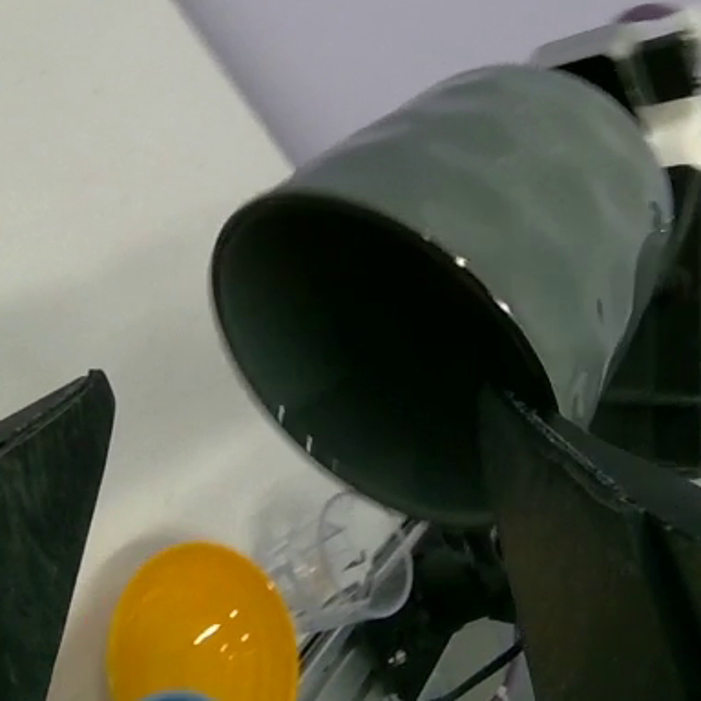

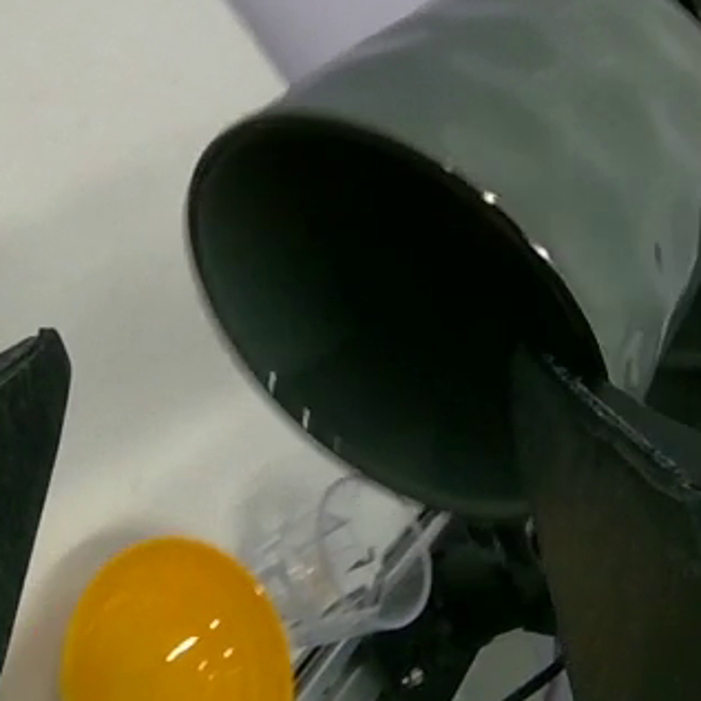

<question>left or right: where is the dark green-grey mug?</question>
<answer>right</answer>
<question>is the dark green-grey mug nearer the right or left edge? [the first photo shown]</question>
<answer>right</answer>
